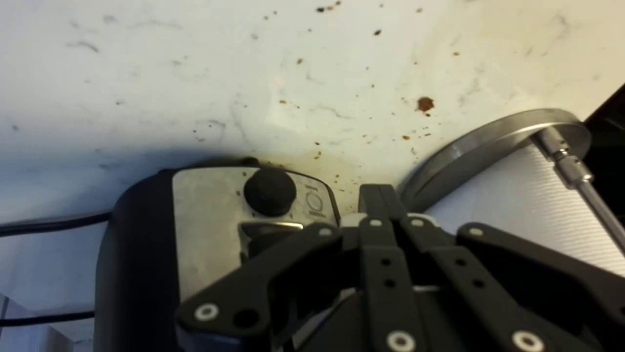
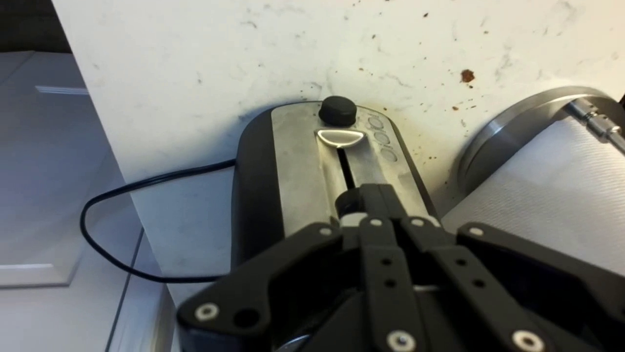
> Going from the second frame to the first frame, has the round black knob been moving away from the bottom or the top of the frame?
the top
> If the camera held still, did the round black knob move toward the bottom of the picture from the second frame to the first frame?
yes
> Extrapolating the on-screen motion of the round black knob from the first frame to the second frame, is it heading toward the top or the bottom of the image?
the top
